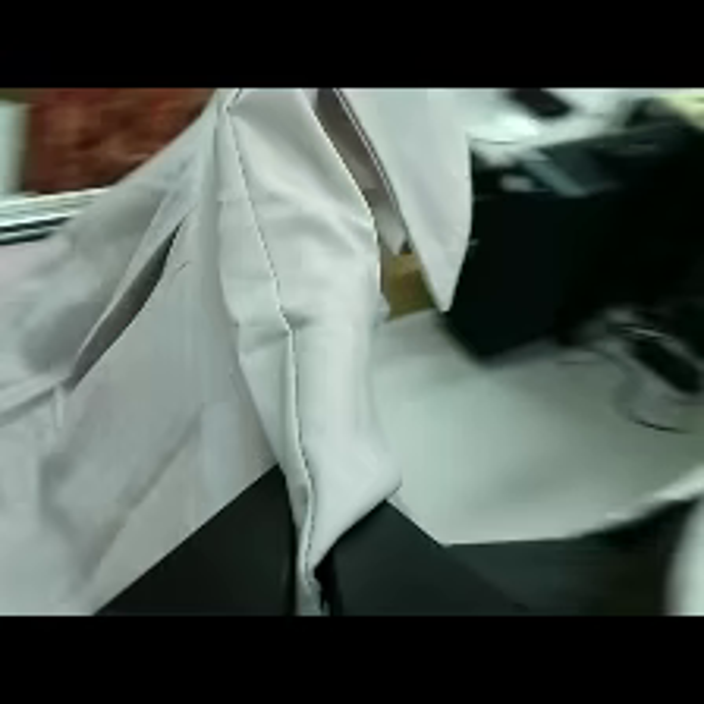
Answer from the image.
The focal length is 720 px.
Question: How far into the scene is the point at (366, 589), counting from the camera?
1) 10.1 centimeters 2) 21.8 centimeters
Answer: 1) 10.1 centimeters

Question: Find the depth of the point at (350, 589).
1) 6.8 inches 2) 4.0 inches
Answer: 2) 4.0 inches

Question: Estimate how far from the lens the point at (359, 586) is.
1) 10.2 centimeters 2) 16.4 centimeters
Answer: 1) 10.2 centimeters

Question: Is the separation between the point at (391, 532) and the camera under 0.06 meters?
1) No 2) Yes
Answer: 1) No

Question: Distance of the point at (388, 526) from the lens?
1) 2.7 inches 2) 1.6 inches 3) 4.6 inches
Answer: 3) 4.6 inches

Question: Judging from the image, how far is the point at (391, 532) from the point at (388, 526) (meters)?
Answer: 0.002 meters

